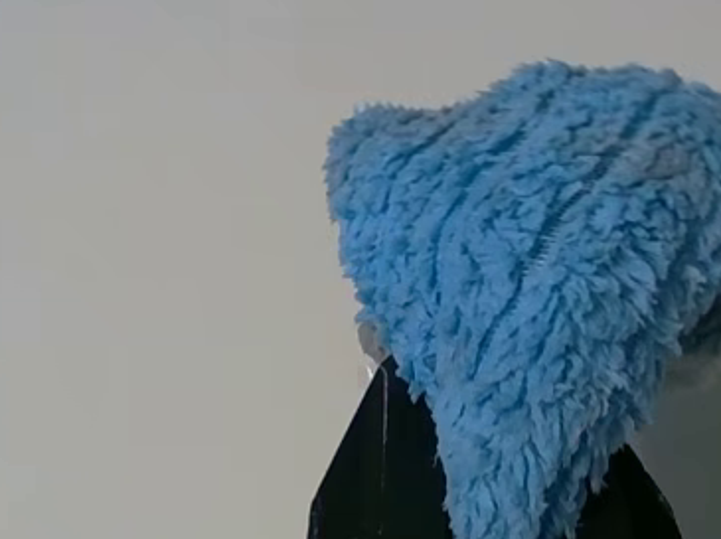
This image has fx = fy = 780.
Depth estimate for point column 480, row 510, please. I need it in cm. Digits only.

8.1

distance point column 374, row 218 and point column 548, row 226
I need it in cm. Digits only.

2.5

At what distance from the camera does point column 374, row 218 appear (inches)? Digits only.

4.2

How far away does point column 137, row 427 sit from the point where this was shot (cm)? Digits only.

32.2

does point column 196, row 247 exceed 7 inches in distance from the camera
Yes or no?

yes

